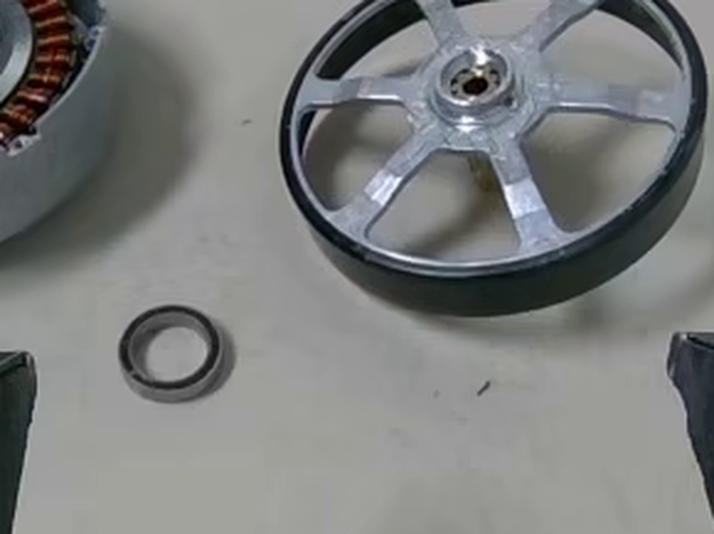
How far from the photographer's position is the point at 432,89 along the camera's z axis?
19.5cm

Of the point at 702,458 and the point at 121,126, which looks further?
the point at 121,126

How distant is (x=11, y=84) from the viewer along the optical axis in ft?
0.624

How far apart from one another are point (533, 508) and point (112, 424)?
0.251 ft

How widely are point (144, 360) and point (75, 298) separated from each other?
0.067 feet

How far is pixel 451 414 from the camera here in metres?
0.181

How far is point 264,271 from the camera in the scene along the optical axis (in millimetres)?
197

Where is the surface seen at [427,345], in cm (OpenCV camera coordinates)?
(1.3, 1.5, 19.0)

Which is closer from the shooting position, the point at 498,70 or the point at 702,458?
the point at 702,458

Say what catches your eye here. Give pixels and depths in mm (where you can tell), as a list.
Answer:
- spoked rotor (498, 121): 187 mm
- tiny thin ring (176, 348)

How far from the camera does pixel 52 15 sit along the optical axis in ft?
0.676

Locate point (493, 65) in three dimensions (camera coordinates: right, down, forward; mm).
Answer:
(26, -39, 192)

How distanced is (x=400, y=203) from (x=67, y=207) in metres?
0.071

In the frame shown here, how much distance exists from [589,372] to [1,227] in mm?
118

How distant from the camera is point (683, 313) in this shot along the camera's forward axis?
0.655 feet

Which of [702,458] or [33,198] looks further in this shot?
[33,198]

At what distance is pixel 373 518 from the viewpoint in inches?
6.62

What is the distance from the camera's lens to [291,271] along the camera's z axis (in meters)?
0.198
